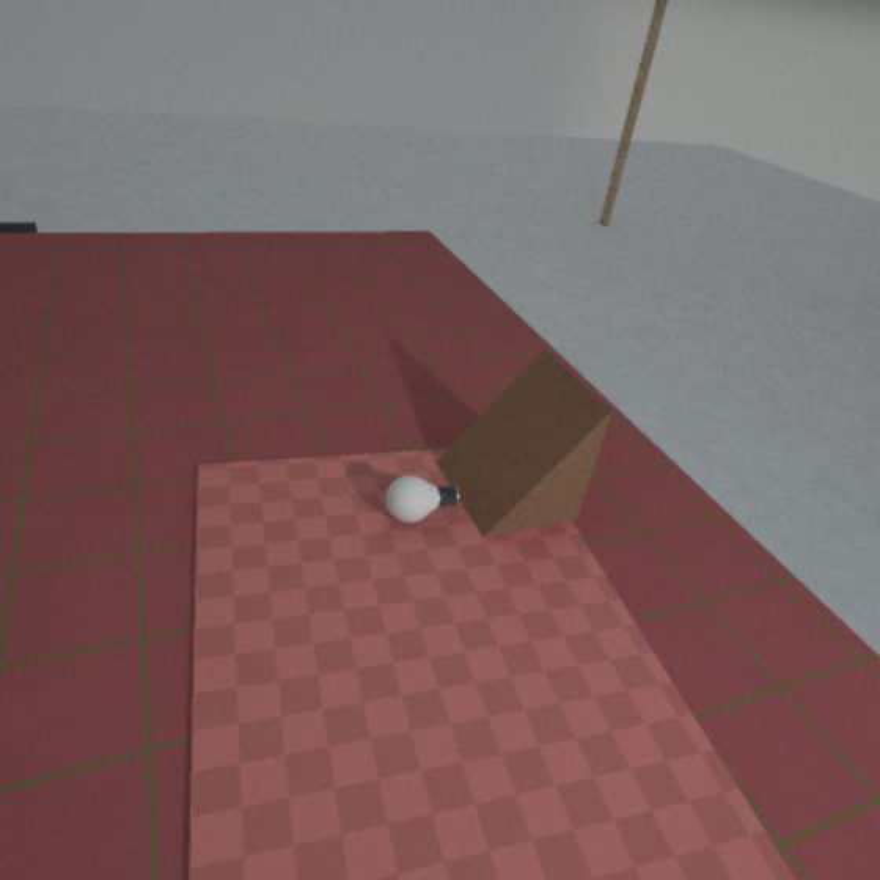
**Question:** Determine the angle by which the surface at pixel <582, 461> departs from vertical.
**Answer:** 0°.

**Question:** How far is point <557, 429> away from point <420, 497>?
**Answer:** 8.5 centimeters.

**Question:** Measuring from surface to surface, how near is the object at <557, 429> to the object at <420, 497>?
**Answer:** 1.1 centimeters.

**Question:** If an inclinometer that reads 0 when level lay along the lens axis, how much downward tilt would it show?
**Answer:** 35°.

